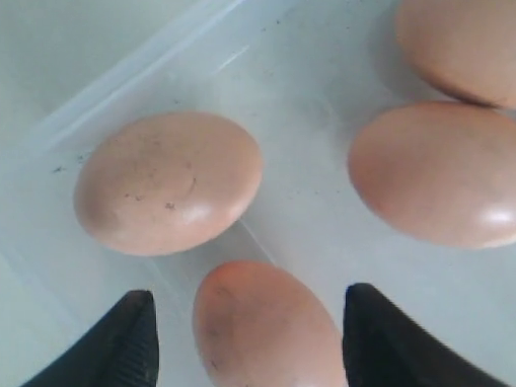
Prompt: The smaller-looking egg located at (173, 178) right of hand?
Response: no

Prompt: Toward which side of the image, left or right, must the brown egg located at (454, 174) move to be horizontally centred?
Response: left

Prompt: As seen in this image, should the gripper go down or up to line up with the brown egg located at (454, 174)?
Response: up

